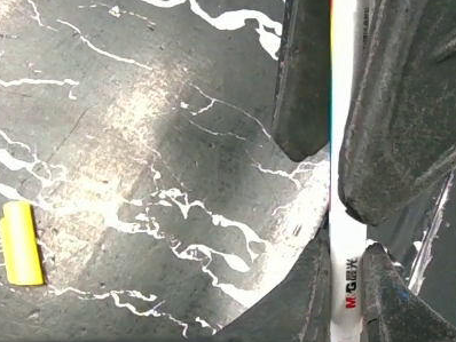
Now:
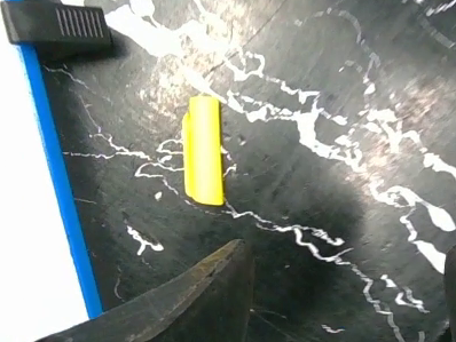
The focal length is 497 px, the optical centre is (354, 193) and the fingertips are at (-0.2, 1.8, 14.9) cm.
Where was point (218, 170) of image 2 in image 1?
[36, 258]
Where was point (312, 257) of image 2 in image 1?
[131, 315]
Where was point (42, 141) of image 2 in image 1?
out of view
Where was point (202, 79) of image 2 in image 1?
[13, 190]
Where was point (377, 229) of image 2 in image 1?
[183, 281]
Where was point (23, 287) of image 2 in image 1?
out of view
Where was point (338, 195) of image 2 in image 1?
[145, 260]
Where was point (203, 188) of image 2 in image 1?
[23, 274]
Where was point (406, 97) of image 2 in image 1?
[187, 177]
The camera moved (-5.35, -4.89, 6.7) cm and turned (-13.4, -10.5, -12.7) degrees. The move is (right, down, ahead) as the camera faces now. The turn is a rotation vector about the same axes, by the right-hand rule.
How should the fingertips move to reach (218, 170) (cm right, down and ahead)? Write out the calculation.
Same point in image 1: (36, 258)
Lens distortion: small
Without the rotation = (36, 258) rotated by (13.4, 10.5, 12.7) degrees = (155, 85)
Parallax in y = 85 - 170 = -85 px
Pixels from centre = 85 - 193 = -108 px
Depth = (focal length * move down - pixels from centre * move ahead) / parallax = (497 * (-4.89) - (-108) * 6.7) / (-85) = (-2430.33 - (-723.6)) / (-85) = -1706.73 / (-85) = 20.1 cm
Right of the camera = (x - centre x) * depth / focal length = (218 - 354) * 20.1 / 497 = -5.5 cm
Down from the camera = (y - centre y) * depth / focal length = (170 - 193) * 20.1 / 497 = -0.9 cm
From the fingertips = (right, down, depth) - fingertips = (-5.5, -0.9, 20.1) - (-0.2, 1.8, 14.9) = (-5.3, -2.7, 5.2) cm
Between the fingers? no
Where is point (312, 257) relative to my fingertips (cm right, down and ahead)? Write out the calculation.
Same point in image 1: (131, 315)
Lens distortion: small
Without the rotation = (131, 315) rotated by (13.4, 10.5, 12.7) degrees = (229, 155)
Parallax in y = 155 - 257 = -102 px
Pixels from centre = 155 - 193 = -38 px
Depth = (focal length * move down - pixels from centre * move ahead) / parallax = (497 * (-4.89) - (-38) * 6.7) / (-102) = (-2430.33 - (-254.6)) / (-102) = -2175.73 / (-102) = 21.3 cm
Right of the camera = (x - centre x) * depth / focal length = (312 - 354) * 21.3 / 497 = -1.8 cm
Down from the camera = (y - centre y) * depth / focal length = (257 - 193) * 21.3 / 497 = 2.7 cm
From the fingertips = (right, down, depth) - fingertips = (-1.8, 2.7, 21.3) - (-0.2, 1.8, 14.9) = (-1.6, 0.9, 6.4) cm
Between the fingers? no
